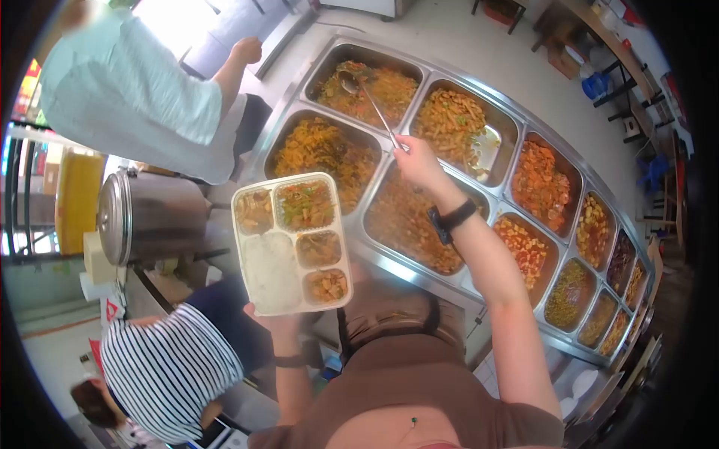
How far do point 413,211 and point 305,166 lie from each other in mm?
310

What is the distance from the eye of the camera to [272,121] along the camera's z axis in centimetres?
61.9

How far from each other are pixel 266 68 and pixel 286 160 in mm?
1378

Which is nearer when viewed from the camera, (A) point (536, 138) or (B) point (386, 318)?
(B) point (386, 318)

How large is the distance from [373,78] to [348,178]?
0.35 meters

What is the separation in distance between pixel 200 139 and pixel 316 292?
1.142ft

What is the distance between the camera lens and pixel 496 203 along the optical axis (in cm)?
53.0

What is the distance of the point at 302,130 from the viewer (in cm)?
62.4

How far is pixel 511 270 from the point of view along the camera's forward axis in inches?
9.98

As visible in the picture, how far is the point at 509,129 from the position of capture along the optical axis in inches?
21.83

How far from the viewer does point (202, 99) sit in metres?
0.29

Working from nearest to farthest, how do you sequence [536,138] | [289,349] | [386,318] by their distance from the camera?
[289,349], [386,318], [536,138]

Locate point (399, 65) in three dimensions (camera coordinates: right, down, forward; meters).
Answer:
(0.155, -0.462, 0.606)

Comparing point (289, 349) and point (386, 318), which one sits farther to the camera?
point (386, 318)

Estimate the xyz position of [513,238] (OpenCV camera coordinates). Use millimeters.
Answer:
(507, 80, 578)

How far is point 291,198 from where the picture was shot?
411 mm

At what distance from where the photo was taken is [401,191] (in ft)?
2.02

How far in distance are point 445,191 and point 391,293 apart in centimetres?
37.2

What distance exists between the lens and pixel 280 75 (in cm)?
161.1

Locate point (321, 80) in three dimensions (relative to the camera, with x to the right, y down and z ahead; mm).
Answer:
(-91, -421, 645)

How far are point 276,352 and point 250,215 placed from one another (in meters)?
0.28

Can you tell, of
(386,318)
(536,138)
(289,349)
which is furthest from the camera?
(536,138)
